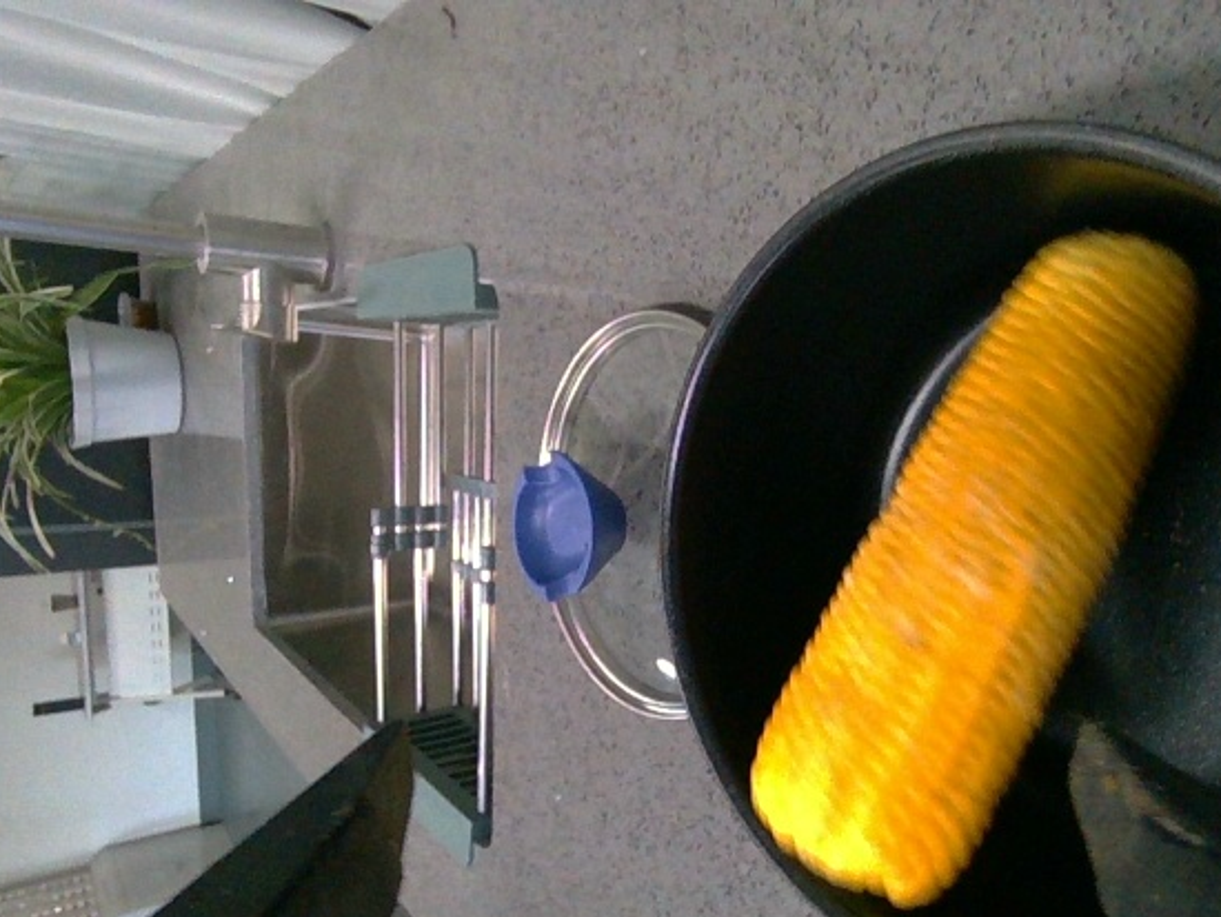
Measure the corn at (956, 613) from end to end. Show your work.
Real size: about 14.8 cm
Edges: (826, 876), (1143, 240)
Size in the image = sqrt((1143 - 826)^2 + (876 - 240)^2) = 711 px
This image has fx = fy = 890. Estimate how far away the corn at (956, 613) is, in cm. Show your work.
Depth = focal length * real size / size in the image = 890 * 14.8 / 711 = 18.5 cm
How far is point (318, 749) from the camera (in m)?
0.830
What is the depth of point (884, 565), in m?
0.192
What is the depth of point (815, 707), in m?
0.193
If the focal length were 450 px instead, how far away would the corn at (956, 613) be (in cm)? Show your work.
Depth = focal length * real size / size in the image = 450 * 14.8 / 711 = 9.4 cm
